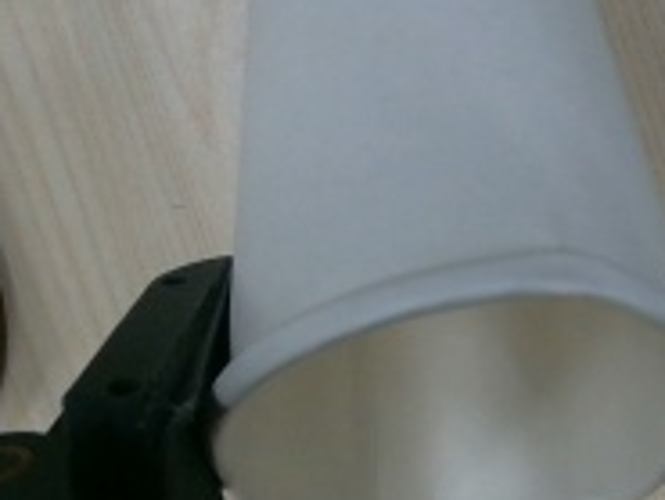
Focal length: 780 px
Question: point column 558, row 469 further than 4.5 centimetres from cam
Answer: Yes.

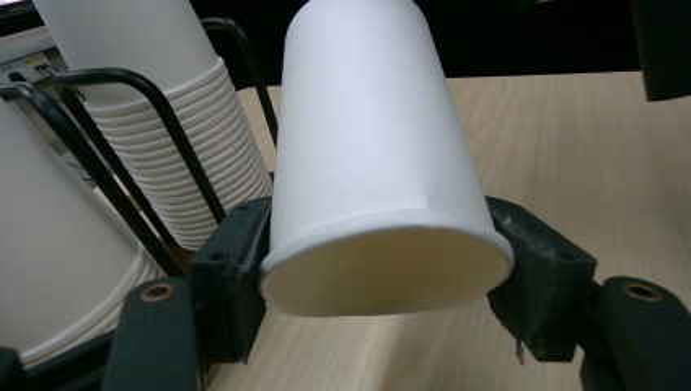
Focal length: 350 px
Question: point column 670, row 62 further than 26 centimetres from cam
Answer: No.

